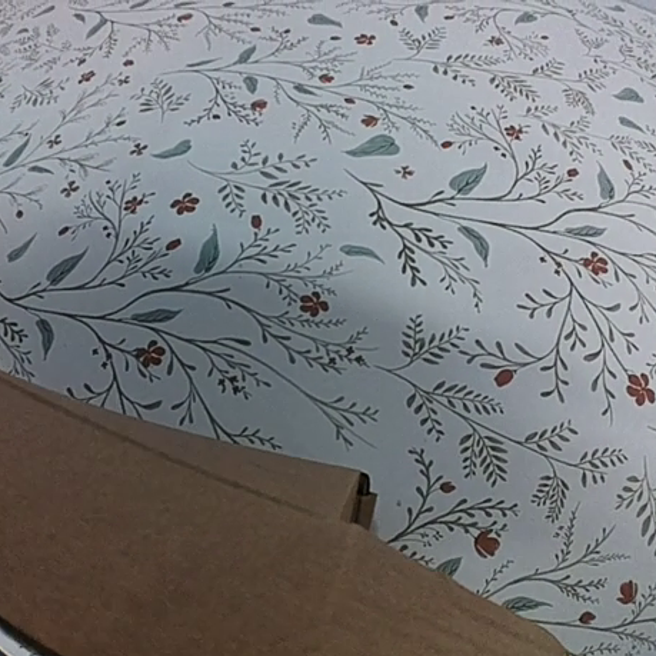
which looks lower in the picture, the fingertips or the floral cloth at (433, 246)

In the picture, the fingertips appear lower than the floral cloth at (433, 246).

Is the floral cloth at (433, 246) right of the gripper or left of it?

For the floral cloth at (433, 246), it's right.

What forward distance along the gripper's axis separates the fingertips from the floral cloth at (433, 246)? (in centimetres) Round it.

It's 19 centimetres.

